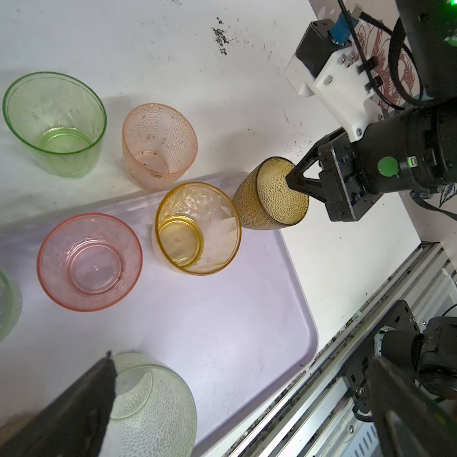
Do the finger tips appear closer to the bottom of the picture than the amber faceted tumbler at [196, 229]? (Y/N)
Y.
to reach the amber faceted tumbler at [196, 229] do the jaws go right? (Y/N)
N
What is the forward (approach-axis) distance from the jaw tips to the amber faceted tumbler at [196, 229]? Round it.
Approximately 23 centimeters.
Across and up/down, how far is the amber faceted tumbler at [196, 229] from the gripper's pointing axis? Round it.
5 centimeters left, 7 centimeters down.
